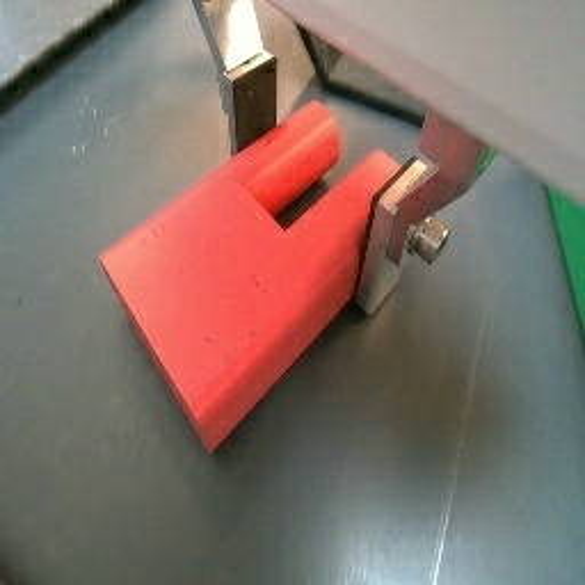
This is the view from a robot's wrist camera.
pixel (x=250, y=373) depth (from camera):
11 cm
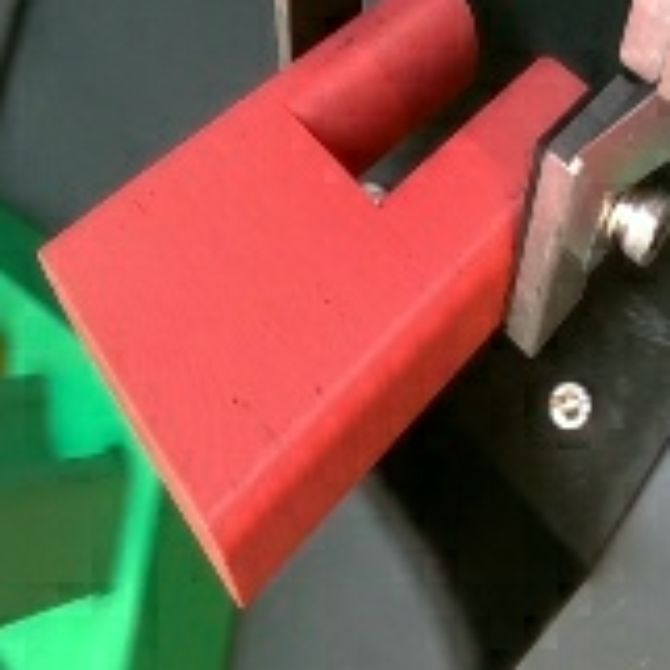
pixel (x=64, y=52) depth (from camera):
32 cm
